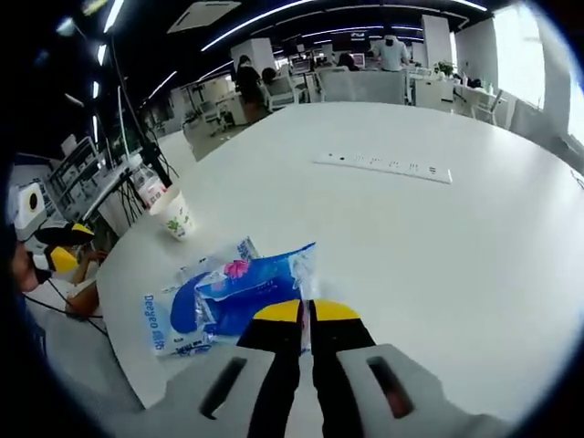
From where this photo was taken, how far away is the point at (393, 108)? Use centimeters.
approximately 66.2cm
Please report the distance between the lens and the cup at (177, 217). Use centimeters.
approximately 28.3cm
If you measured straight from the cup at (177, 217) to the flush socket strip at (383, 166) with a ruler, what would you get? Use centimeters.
approximately 39.8cm
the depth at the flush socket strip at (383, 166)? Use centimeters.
approximately 35.3cm
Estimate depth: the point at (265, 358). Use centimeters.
approximately 5.1cm
